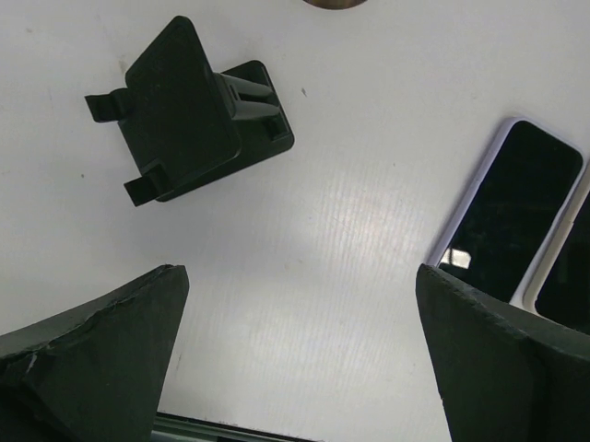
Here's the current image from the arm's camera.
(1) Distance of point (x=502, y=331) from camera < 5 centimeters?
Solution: No.
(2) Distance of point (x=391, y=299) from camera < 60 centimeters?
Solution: Yes.
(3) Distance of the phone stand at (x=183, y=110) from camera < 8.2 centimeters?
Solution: No.
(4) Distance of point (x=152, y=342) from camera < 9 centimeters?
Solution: No.
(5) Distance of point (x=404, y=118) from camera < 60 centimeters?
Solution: Yes.
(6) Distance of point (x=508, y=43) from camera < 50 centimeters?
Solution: Yes.
